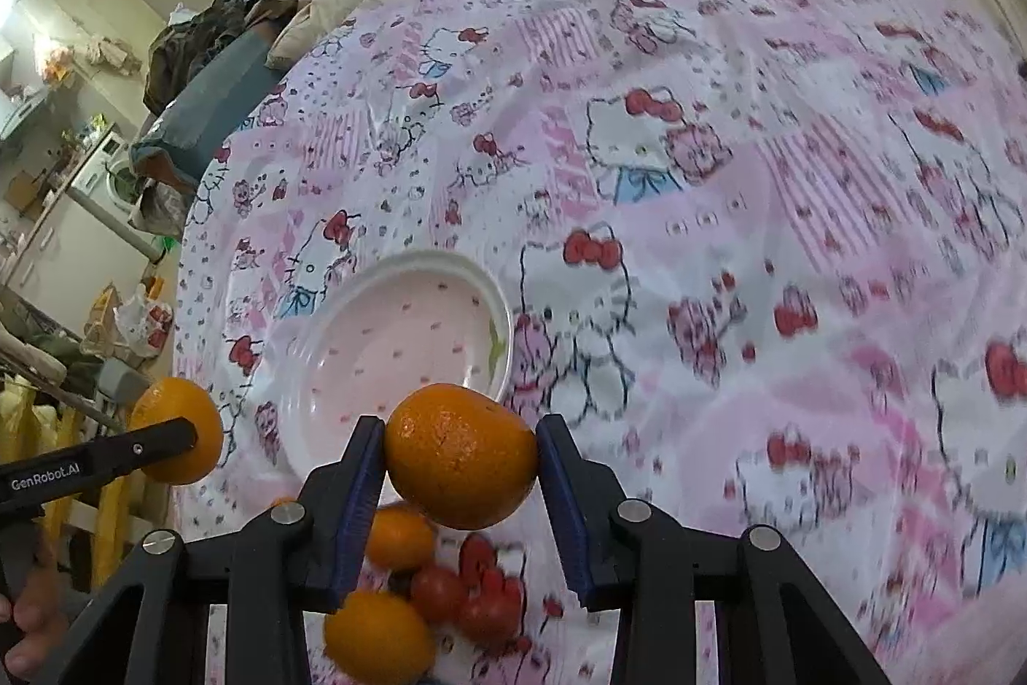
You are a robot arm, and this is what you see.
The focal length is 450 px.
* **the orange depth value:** 0.109 m.
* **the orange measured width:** 0.042 m.
